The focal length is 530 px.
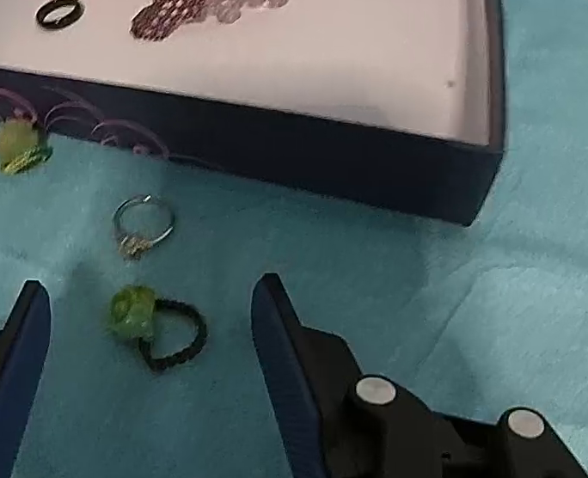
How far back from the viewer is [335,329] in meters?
0.132

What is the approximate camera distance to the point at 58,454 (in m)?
0.113

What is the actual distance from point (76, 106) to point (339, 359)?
0.112 m

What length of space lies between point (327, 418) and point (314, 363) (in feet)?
0.044

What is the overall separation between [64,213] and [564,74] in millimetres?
190

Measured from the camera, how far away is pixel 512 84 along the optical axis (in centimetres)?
17.9

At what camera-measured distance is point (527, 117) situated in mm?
170

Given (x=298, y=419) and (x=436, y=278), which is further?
(x=436, y=278)

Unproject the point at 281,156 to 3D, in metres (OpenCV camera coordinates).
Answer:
(-0.003, -0.022, 0.143)

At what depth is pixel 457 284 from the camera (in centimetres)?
13.8

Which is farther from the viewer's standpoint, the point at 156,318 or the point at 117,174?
the point at 117,174

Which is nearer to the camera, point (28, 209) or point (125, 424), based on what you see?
point (125, 424)

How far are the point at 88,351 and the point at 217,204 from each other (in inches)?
2.21

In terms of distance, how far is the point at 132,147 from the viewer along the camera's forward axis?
0.521ft

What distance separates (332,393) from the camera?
86 mm

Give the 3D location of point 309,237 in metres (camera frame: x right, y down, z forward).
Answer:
(0.004, 0.000, 0.146)

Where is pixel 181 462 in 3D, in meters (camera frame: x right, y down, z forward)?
(-0.023, 0.053, 0.114)

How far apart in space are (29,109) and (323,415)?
14.0 centimetres

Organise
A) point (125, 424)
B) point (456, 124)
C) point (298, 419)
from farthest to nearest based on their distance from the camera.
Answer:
point (456, 124) > point (125, 424) > point (298, 419)

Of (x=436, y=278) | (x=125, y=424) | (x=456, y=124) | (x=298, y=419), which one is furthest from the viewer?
(x=456, y=124)

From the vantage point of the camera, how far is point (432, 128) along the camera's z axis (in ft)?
0.546

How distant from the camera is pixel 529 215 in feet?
0.488

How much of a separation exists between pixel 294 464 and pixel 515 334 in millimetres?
75
